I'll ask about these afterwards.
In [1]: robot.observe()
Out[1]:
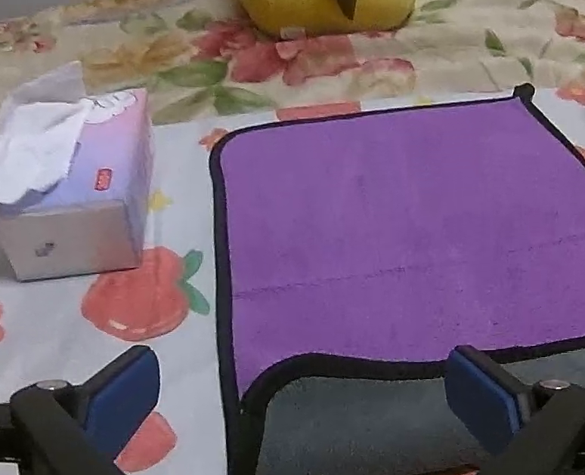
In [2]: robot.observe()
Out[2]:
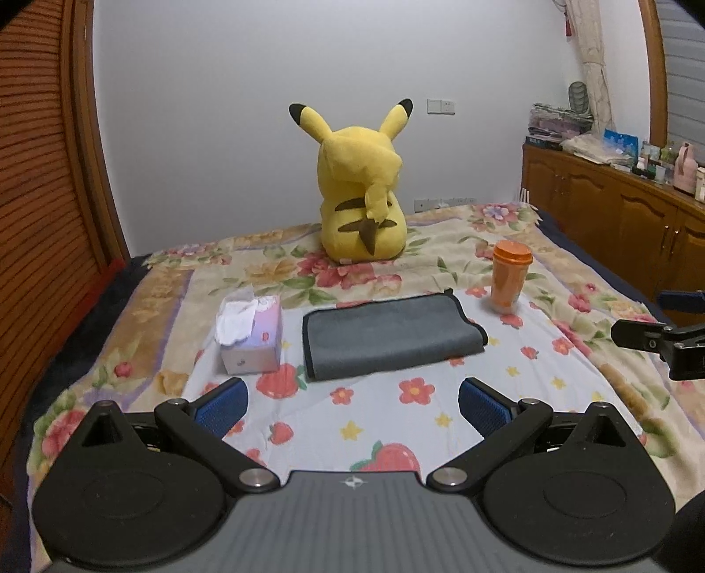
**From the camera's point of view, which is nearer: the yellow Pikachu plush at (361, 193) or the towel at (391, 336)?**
The towel

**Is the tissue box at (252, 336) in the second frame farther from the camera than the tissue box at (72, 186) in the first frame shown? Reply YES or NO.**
YES

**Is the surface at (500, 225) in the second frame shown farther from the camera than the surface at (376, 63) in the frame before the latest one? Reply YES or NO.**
YES

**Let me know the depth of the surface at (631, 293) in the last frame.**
67.8 cm

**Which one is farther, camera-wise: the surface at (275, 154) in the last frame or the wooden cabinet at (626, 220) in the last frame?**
The surface at (275, 154) in the last frame

